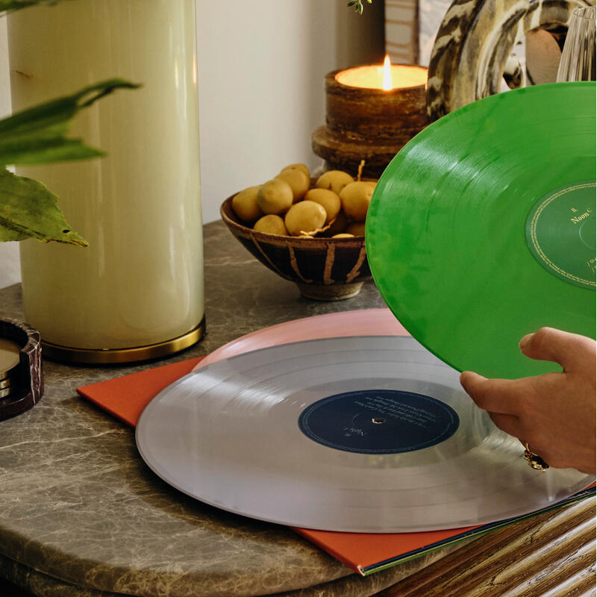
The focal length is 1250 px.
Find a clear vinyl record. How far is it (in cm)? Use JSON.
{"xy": [342, 440], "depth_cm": 76.7}
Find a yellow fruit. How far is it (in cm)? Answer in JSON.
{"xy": [304, 218], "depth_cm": 96.4}
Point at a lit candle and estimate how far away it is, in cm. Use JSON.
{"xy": [371, 116], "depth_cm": 107.7}
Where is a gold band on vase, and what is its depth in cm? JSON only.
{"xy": [124, 352], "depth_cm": 88.4}
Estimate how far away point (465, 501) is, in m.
0.711
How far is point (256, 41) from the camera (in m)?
1.251
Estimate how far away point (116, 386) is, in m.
0.848
